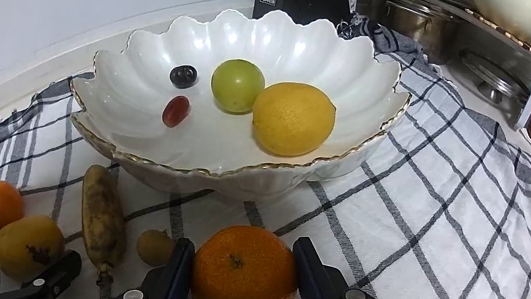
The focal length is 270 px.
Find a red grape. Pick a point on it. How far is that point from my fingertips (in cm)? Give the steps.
Where the fingertips would meet: pixel (245, 247), depth ≈ 12.9 cm
Red grape: pixel (176, 111), depth ≈ 23.7 cm
Ahead = object depth − fingertip depth = 23.7 − 12.9 = 10.8 cm
Right of the fingertips ≈ -6.1 cm
Down from the fingertips ≈ -9.2 cm
Distance = √(ahead² + right² + down²) = √(10.8² + (-6.1)² + (-9.2)²) = 15.4 cm
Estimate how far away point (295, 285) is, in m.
0.100
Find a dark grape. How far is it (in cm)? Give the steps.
Pixel: (183, 76)
Opposite edges: (169, 77), (197, 77)
Apparent size = 197 − 169 = 28 px
Physical size ≈ 3.0 cm
Depth = focal length × physical size ÷ apparent size = 270 × 3.0 ÷ 28 = 28.9 cm
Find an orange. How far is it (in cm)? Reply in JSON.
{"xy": [245, 278], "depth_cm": 9.4}
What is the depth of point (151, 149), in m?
0.216
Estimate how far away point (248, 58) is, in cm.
31.0
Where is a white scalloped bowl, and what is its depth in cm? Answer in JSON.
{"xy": [376, 81], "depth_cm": 22.0}
